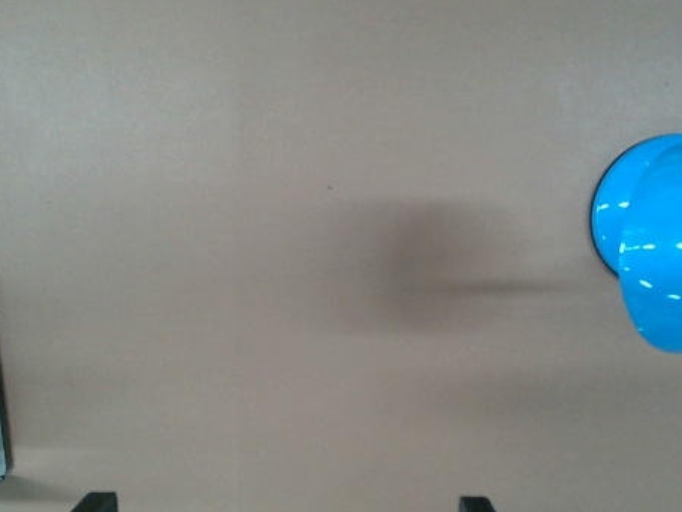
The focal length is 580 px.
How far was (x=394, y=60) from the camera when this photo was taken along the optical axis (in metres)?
0.523

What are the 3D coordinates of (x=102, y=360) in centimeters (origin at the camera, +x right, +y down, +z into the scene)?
(-23.3, 10.2, 55.4)

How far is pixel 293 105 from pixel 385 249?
0.503ft

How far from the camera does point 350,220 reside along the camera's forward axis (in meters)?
0.540

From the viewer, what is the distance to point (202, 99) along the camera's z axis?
20.67 inches

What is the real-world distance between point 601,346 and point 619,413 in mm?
73

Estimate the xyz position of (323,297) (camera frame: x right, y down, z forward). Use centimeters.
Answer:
(-1.7, 3.9, 54.8)

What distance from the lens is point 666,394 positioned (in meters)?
0.563

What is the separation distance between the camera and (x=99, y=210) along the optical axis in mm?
536

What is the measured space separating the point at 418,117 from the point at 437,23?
0.081m

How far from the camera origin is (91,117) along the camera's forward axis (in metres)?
0.526

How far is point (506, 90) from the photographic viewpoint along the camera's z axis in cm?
52.6

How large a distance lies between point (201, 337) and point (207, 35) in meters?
0.274

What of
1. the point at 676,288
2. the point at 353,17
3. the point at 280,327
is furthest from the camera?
the point at 280,327

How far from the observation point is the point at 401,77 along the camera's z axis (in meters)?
0.524

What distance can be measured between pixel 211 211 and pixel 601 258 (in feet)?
1.202

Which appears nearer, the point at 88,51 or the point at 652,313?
the point at 652,313

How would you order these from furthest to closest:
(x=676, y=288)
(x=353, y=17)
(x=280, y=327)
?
(x=280, y=327) → (x=353, y=17) → (x=676, y=288)

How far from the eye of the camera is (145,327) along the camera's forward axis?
55.0 centimetres

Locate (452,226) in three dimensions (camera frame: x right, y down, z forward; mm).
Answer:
(103, -26, 541)

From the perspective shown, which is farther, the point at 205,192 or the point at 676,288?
the point at 205,192

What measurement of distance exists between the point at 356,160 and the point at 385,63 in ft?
0.287
